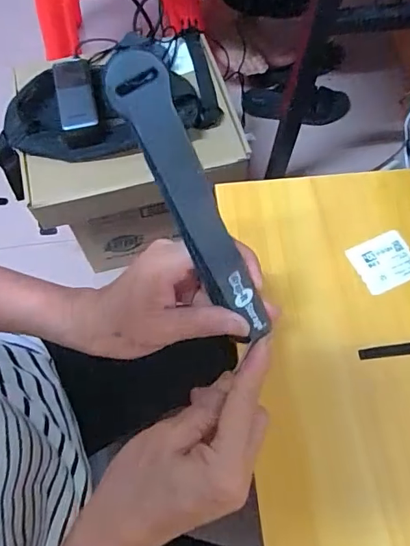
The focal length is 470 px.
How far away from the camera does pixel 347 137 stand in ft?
3.75

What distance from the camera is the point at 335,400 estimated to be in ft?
1.39

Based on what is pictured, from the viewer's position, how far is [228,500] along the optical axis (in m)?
0.27

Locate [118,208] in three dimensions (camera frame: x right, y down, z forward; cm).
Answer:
(-12.8, -10.4, 67.9)

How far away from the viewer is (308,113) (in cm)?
114.3

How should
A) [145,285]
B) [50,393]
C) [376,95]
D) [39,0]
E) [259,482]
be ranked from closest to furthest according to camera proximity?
[145,285] < [259,482] < [50,393] < [39,0] < [376,95]

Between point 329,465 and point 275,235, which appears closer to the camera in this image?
point 329,465

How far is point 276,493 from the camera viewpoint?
1.296 feet

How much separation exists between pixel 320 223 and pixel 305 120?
75.7 cm

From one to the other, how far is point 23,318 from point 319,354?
0.26 m

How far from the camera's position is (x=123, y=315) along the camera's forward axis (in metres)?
0.28

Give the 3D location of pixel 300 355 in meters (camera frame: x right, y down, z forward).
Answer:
(0.084, 0.065, 0.434)

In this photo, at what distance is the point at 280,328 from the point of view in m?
0.44

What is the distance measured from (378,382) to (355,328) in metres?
0.05

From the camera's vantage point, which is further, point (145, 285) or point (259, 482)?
point (259, 482)

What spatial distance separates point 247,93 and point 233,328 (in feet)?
3.22

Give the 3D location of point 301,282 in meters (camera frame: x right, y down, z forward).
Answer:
(0.091, 0.002, 0.455)

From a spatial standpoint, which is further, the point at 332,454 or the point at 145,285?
the point at 332,454

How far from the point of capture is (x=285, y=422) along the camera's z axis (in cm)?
41.5

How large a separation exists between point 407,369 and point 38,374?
329mm

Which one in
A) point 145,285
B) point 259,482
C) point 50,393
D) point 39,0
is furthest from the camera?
point 39,0

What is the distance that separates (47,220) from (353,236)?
0.43 meters

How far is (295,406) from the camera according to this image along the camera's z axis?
0.42 metres
